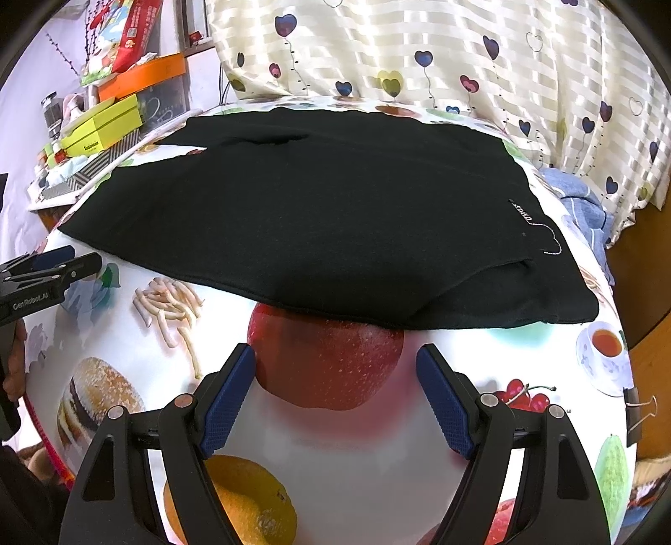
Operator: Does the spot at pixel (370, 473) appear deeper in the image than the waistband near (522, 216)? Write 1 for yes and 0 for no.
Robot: 0
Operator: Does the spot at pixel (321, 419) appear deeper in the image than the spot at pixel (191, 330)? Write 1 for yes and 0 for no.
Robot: 0
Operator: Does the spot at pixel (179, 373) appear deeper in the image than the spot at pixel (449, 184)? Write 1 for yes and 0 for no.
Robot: 0
